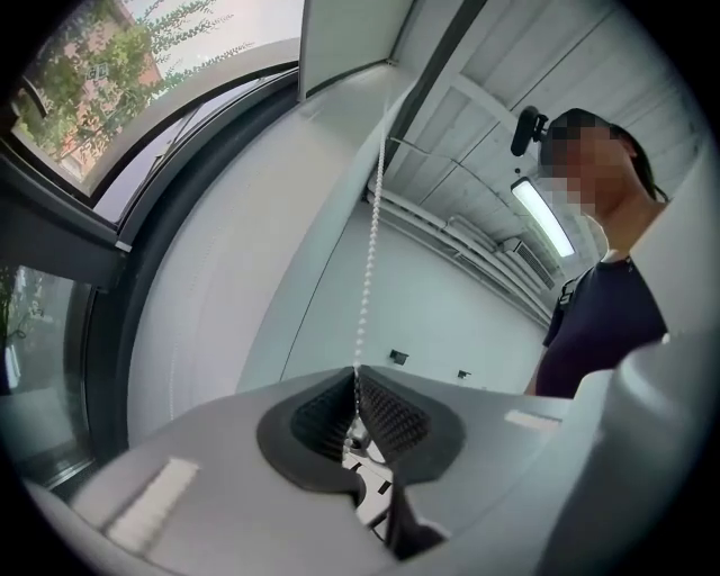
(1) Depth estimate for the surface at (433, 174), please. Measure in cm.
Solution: 152.3 cm.
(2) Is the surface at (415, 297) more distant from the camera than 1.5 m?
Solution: Yep.
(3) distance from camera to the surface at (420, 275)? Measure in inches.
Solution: 82.2 in.
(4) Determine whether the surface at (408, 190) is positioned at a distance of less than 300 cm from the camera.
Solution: Yep.
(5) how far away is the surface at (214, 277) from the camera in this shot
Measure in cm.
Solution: 22.3 cm.
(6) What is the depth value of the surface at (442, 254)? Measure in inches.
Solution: 84.9 in.
